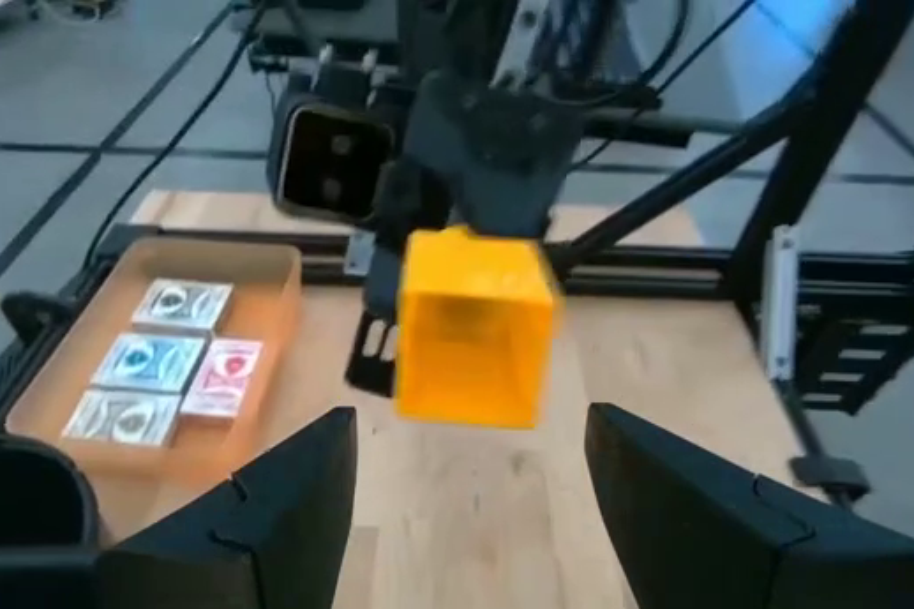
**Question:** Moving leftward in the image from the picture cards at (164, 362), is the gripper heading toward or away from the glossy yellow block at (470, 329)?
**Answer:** away from

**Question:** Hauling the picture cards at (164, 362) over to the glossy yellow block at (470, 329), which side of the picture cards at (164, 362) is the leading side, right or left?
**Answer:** right

